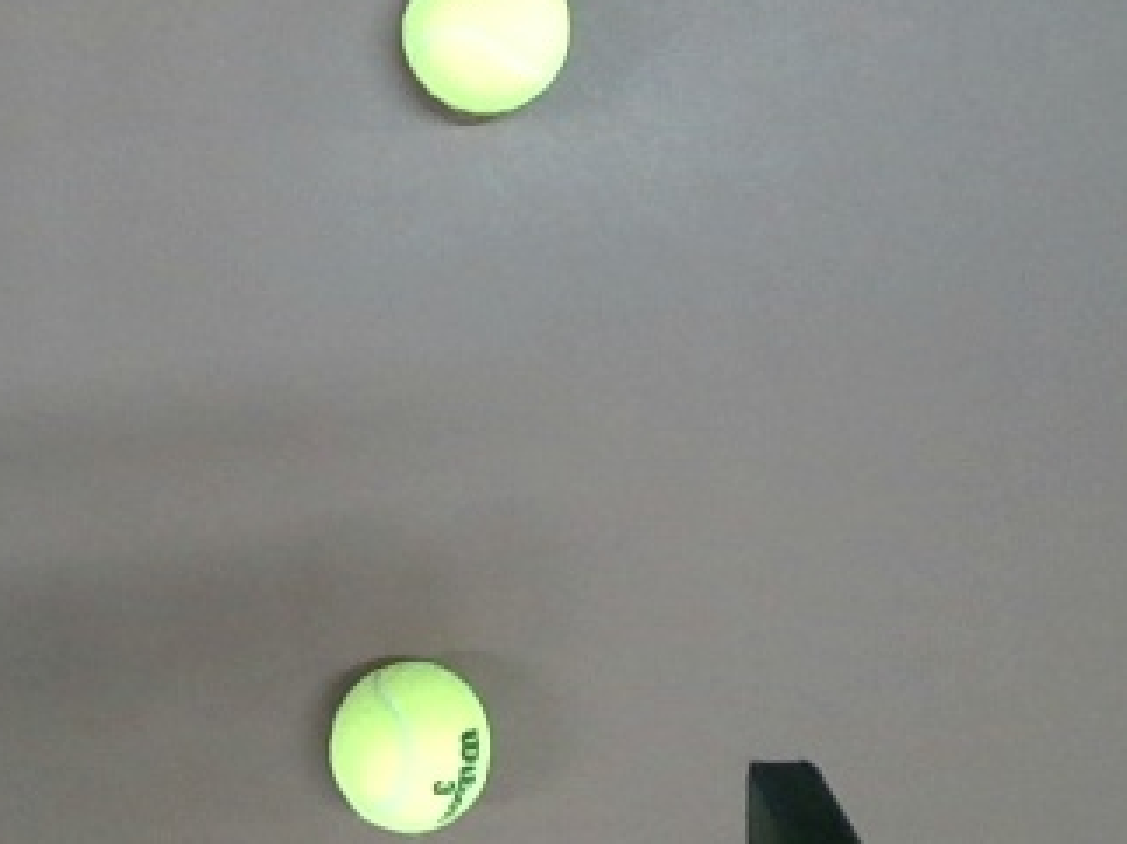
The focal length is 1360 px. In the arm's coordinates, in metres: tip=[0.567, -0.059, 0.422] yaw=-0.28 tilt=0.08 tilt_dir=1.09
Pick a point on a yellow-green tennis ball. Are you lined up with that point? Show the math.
Yellow-green tennis ball: pixel (411, 737)
Spot straight below the gripper: (389, 403)
Error right in the image ≈ 0.007 m
Error up in the image ≈ -0.123 m
Image right, in the arm's axes = (cos(yaw), sin(yaw)) = (cos(-0.28), sin(-0.28)) = (0.961, -0.276)
Image up, in the arm's axes = (-sin(yaw), cos(yaw)) = (0.276, 0.961)
Move = error right × image right + error up × image up = 0.007 × (0.961, -0.276) + (-0.123) × (0.276, 0.961) = (-0.027, -0.120) m
Target = tip + move = (0.567, -0.059) + (-0.027, -0.120) = (0.540, -0.179) m
Distance to move = √((-0.027)² + (-0.120)²) = 0.123 m
Lined up (within 0.02 m)? 0.123 ≥ 0.02, so no
